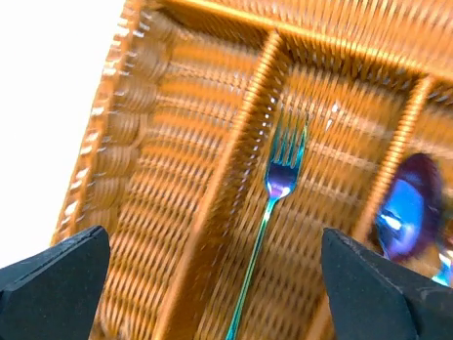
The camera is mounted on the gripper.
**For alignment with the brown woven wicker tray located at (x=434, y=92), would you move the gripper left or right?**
right

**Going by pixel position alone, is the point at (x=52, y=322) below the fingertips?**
yes

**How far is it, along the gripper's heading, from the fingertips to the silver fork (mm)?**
96 millimetres

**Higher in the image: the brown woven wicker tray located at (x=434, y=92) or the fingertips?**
the brown woven wicker tray located at (x=434, y=92)

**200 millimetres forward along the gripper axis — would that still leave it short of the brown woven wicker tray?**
no

